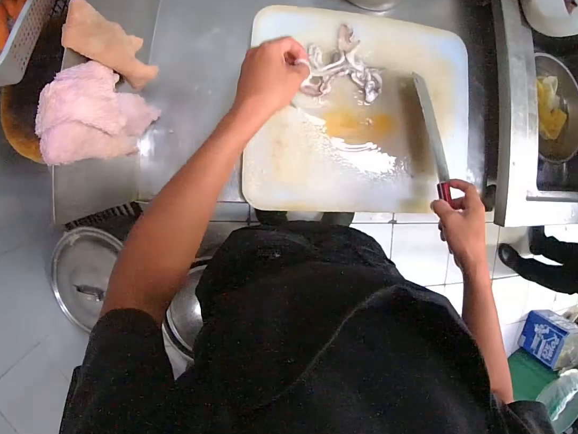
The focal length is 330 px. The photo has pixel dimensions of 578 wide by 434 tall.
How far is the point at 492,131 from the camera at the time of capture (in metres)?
0.550

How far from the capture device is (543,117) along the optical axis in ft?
2.293

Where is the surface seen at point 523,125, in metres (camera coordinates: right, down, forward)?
(0.423, -0.162, 0.462)

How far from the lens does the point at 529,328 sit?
1.451 m

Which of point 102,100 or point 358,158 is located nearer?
point 102,100

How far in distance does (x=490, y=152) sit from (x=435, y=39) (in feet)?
0.805

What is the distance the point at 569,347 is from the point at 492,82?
1.630 meters

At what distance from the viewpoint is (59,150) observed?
10.41 inches

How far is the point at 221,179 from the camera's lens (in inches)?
13.84

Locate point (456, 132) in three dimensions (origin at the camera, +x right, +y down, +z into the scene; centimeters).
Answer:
(30.3, -15.1, 52.1)

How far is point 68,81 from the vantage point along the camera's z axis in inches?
10.01

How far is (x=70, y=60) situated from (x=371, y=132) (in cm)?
45.2

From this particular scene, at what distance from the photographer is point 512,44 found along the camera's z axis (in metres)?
0.429

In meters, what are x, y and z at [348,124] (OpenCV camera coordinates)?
(0.095, -0.149, 0.511)

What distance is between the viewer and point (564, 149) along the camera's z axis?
73.9cm

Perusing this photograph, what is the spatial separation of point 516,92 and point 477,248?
30.6 centimetres

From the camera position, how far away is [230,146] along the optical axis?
1.102ft

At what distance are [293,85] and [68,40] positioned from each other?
0.868 ft

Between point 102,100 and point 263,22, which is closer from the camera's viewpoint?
point 102,100

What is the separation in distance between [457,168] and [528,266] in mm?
1238
